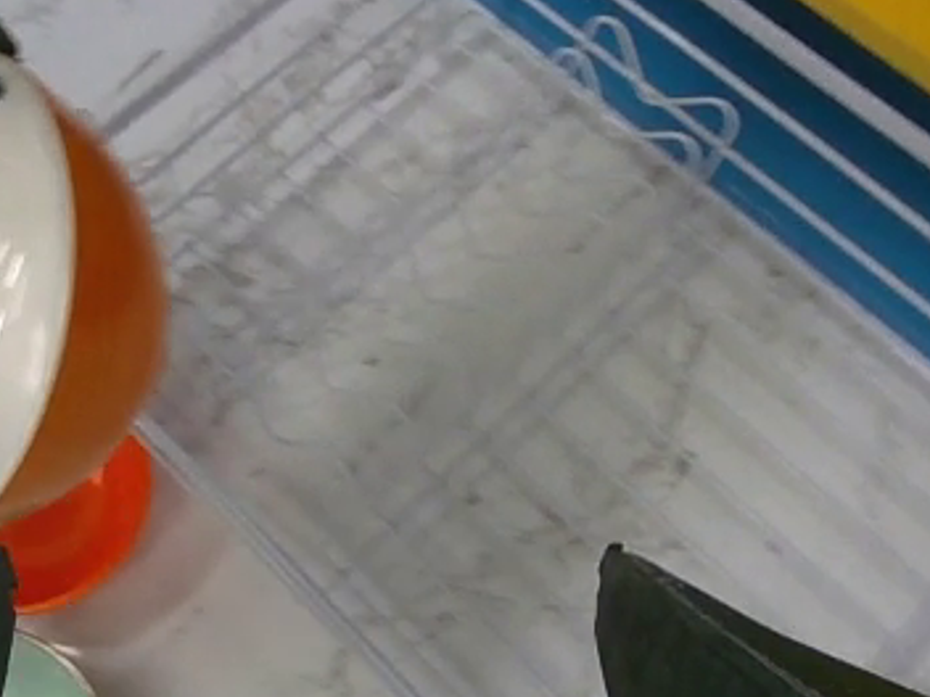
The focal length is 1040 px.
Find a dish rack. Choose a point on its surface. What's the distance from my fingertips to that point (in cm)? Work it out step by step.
Where the fingertips would meet: at (301, 582), depth ≈ 14.9 cm
Dish rack: at (516, 315), depth ≈ 51.1 cm
Forward = object depth - fingertip depth = 51.1 - 14.9 = 36.2 cm
Right of the fingertips ≈ 10.1 cm
Down from the fingertips ≈ -8.1 cm
Distance = sqrt(forward^2 + right^2 + down^2) = sqrt(36.2^2 + 10.1^2 + (-8.1)^2) = 38.4 cm
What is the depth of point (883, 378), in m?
0.49
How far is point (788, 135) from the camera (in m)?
0.46
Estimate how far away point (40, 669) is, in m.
0.41
